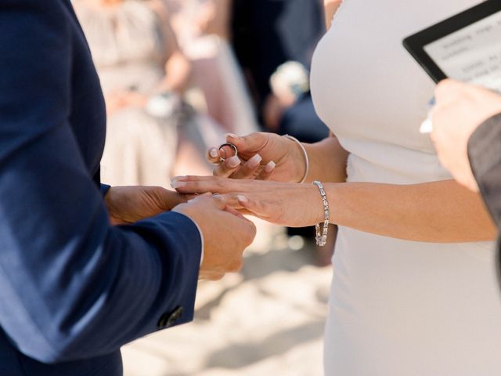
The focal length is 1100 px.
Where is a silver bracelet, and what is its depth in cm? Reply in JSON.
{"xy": [326, 222], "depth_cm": 114.8}
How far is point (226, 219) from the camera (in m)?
1.015
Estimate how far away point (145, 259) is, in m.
0.914
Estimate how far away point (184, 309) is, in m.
0.956
